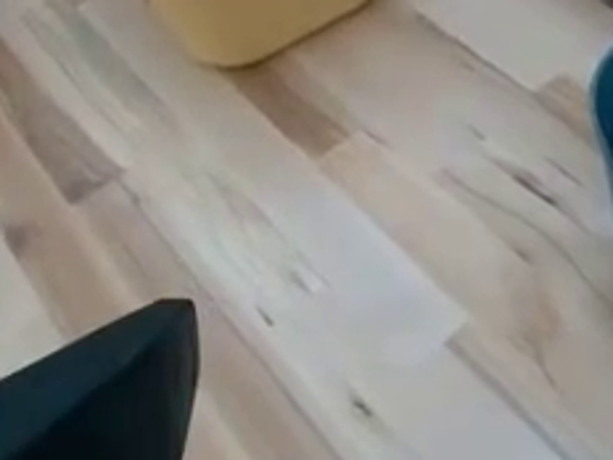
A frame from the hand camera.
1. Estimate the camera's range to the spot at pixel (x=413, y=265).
Estimated at 18.7 inches.
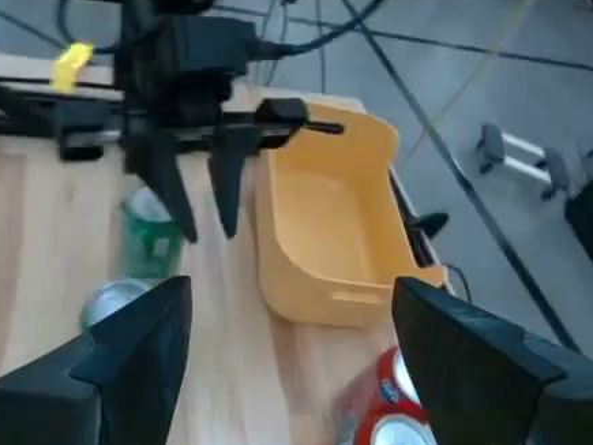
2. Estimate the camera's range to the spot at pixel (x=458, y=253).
Estimated at 77.9 inches.
